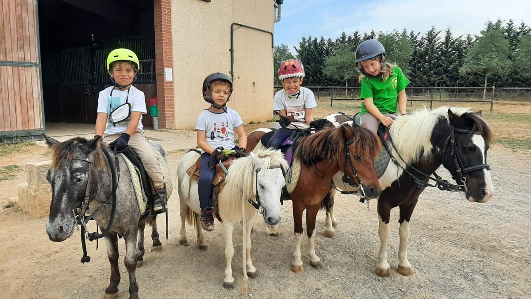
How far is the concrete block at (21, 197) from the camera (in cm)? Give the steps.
Edges: (23, 183), (23, 211)
Actual size: about 39.2 cm
Apparent size = 211 - 183 = 28 px
Focal length: about 330 px
Depth = focal length * actual size / apparent size = 330 * 39.2 / 28 = 462.0 cm
